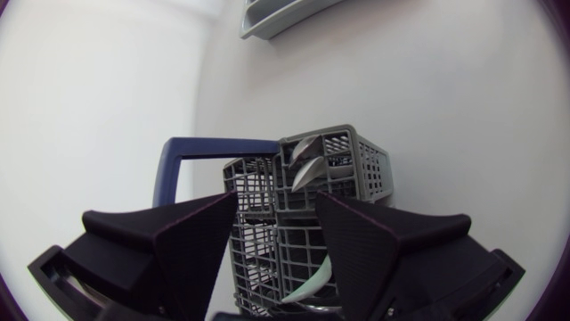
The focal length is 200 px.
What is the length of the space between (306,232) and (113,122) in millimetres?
541

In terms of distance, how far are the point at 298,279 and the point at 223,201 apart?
9.0 cm

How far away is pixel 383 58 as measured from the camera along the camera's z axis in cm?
21.9

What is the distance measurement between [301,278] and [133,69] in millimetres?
637

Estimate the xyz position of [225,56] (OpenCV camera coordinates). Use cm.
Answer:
(-14.0, -24.5, 50.7)

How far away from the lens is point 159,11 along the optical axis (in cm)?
51.7

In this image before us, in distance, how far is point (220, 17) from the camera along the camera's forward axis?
0.607 meters

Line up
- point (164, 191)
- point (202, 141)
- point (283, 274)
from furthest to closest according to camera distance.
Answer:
point (283, 274) > point (202, 141) > point (164, 191)

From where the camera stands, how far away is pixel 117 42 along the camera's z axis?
16.01 inches

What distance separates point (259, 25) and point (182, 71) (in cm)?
38.0

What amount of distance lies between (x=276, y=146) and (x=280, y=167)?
0.016 metres

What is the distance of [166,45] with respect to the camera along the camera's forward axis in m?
0.541

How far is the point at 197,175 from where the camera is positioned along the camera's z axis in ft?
1.724

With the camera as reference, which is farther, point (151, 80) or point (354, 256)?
point (151, 80)

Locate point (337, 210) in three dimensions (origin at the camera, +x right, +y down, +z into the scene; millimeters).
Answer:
(28, 30, 85)

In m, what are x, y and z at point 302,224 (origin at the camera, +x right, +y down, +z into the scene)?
(0.018, 0.056, 0.136)

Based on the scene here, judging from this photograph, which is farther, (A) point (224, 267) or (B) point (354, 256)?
(A) point (224, 267)

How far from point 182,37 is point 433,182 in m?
0.776

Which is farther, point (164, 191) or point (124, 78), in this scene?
point (124, 78)

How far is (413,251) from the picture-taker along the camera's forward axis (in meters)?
0.041

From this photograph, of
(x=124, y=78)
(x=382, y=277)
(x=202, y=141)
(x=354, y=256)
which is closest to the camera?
(x=382, y=277)

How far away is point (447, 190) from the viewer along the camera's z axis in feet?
0.498

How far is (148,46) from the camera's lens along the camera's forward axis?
1.606ft
